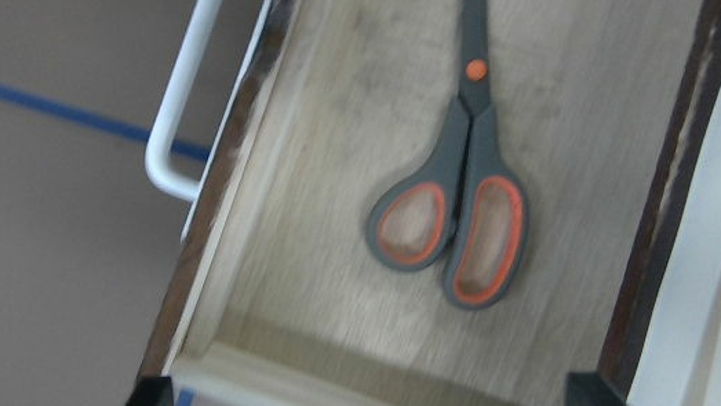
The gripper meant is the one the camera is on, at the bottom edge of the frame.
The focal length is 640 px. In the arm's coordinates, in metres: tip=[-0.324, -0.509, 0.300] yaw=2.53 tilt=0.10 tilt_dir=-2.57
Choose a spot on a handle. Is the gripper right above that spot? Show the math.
Handle: at (494, 216)
Where the gripper would land: (328, 271)
Error right in the image: about 0.082 m
Error up in the image: about 0.027 m
Image right, in the arm's axes = (cos(yaw), sin(yaw)) = (cos(2.53), sin(2.53)) = (-0.819, 0.574)
Image up, in the arm's axes = (-sin(yaw), cos(yaw)) = (-0.574, -0.819)
Move = error right * image right + error up * image up = 0.082 * (-0.819, 0.574) + 0.027 * (-0.574, -0.819) = (-0.083, 0.025) m
Target = tip + move = (-0.324, -0.509) + (-0.083, 0.025) = (-0.407, -0.484) m
Length of the move = sqrt((-0.083)^2 + 0.025^2) = 0.087 m
Lined up (within 0.02 m)? 0.087 >= 0.02, so no
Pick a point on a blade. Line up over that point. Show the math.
Blade: at (474, 26)
Where the gripper would land: (328, 271)
Error right in the image: about 0.075 m
Error up in the image: about 0.121 m
Image right, in the arm's axes = (cos(yaw), sin(yaw)) = (cos(2.53), sin(2.53)) = (-0.819, 0.574)
Image up, in the arm's axes = (-sin(yaw), cos(yaw)) = (-0.574, -0.819)
Move = error right * image right + error up * image up = 0.075 * (-0.819, 0.574) + 0.121 * (-0.574, -0.819) = (-0.131, -0.056) m
Target = tip + move = (-0.324, -0.509) + (-0.131, -0.056) = (-0.455, -0.565) m
Length of the move = sqrt((-0.131)^2 + (-0.056)^2) = 0.142 m
Lined up before moving (within 0.02 m)? 0.142 >= 0.02, so no
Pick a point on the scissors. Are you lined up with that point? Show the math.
Scissors: at (466, 199)
Where the gripper would land: (328, 271)
Error right in the image: about 0.068 m
Error up in the image: about 0.035 m
Image right, in the arm's axes = (cos(yaw), sin(yaw)) = (cos(2.53), sin(2.53)) = (-0.819, 0.574)
Image up, in the arm's axes = (-sin(yaw), cos(yaw)) = (-0.574, -0.819)
Move = error right * image right + error up * image up = 0.068 * (-0.819, 0.574) + 0.035 * (-0.574, -0.819) = (-0.076, 0.010) m
Target = tip + move = (-0.324, -0.509) + (-0.076, 0.010) = (-0.400, -0.499) m
Length of the move = sqrt((-0.076)^2 + 0.010^2) = 0.077 m
Lined up (within 0.02 m)? 0.077 >= 0.02, so no
